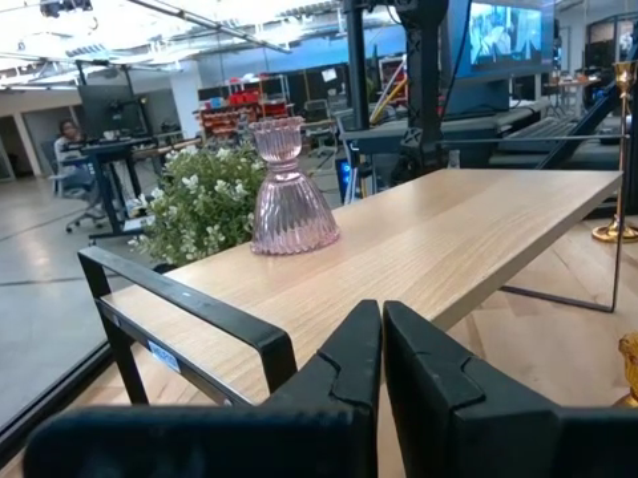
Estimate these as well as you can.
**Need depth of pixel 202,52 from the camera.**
3.489 metres.

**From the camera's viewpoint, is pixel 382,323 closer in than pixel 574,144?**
Yep.

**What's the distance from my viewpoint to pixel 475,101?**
1.105 metres.

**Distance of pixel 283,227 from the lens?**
0.302 metres.

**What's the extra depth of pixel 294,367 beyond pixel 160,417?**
0.116 metres.

